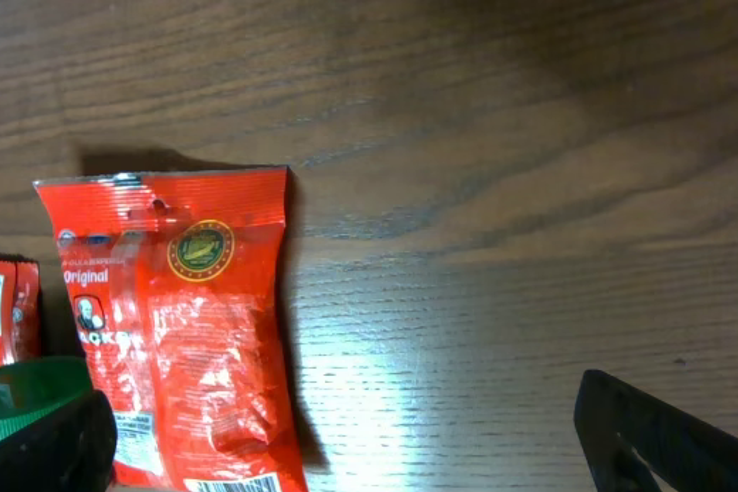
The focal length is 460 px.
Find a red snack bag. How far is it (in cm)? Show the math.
Position in the image: (10, 277)
Endpoints: (10, 259), (12, 361)
Span in the image = √((12 − 10)² + (361 − 259)²) = 102 px
True span ≈ 5.5 cm
Depth = focal length × true span ÷ span in the image = 460 × 5.5 ÷ 102 = 24.8 cm
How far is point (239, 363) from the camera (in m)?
0.191
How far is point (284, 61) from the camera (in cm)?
19.1
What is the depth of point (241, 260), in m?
0.188
